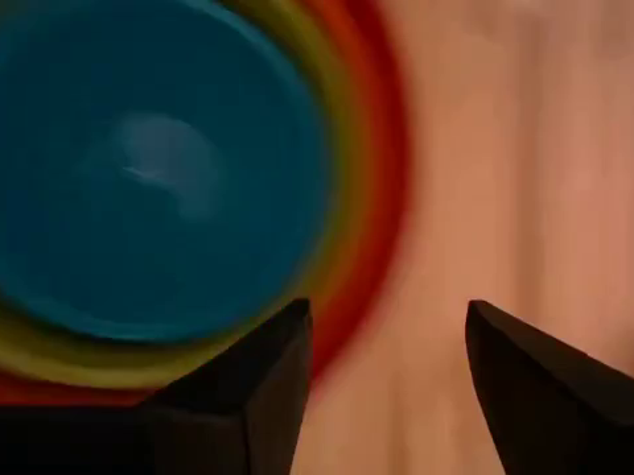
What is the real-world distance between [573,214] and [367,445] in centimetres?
26.9

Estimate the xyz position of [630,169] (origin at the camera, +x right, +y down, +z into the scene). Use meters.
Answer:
(0.304, -0.066, 0.392)

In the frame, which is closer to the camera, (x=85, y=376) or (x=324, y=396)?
(x=85, y=376)

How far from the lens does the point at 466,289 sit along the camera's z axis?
13.40 inches

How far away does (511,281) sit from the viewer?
0.354 meters

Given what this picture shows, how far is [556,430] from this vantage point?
0.207 ft

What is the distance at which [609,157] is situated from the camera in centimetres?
38.3

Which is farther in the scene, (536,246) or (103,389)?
(536,246)

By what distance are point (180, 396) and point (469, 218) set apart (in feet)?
1.029

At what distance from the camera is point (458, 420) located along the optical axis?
1.128ft

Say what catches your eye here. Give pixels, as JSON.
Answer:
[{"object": "blue bowl", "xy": [120, 172]}]

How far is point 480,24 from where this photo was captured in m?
0.334

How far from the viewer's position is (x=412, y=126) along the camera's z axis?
1.047 feet

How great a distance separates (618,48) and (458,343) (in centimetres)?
31.7

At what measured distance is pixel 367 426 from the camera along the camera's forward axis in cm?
31.9

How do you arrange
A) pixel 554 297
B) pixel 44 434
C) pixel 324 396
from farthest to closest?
1. pixel 554 297
2. pixel 324 396
3. pixel 44 434

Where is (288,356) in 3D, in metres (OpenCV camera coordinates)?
(-0.005, 0.021, 0.076)
